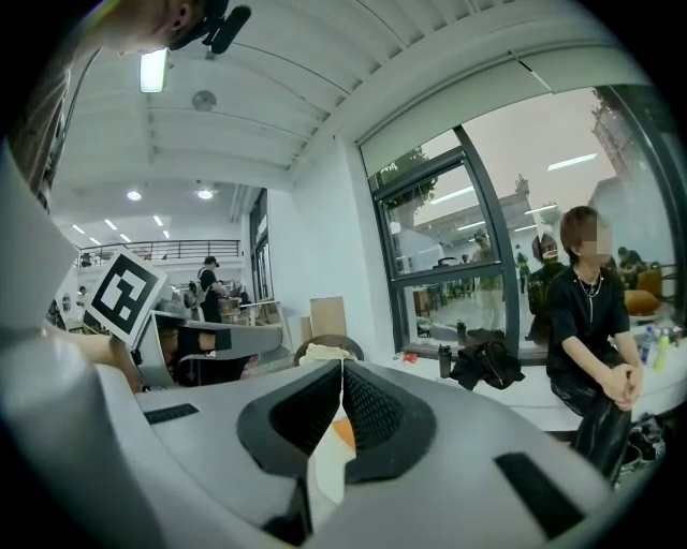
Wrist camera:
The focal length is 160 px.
Operator: I'd like the distance from the camera to pixel 400,311.
Robot: approximately 1.47 m
Operator: I'd like the distance from the camera to pixel 407,224.
Robot: approximately 1.32 m
Operator: I'd like the distance from the camera to pixel 487,266.
Robot: approximately 0.85 m
Operator: I'd like the distance from the camera to pixel 193,262.
Robot: approximately 4.63 m
Operator: I'd like the distance from the camera to pixel 399,351.
Robot: approximately 1.38 m
Operator: I'd like the distance from the camera to pixel 293,305.
Robot: approximately 2.39 m
Operator: How far does the camera sit from pixel 443,180?
Robot: approximately 1.02 m
